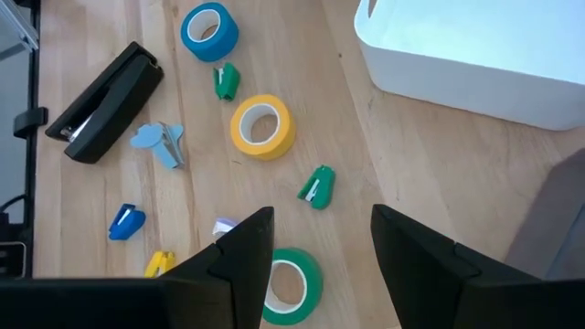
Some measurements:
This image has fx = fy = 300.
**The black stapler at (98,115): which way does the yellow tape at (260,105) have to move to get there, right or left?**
Left

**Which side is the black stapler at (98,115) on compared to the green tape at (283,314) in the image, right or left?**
Left

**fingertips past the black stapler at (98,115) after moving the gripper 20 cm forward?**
No

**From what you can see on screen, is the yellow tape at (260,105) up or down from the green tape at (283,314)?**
Up

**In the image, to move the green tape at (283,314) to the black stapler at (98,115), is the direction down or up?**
Up

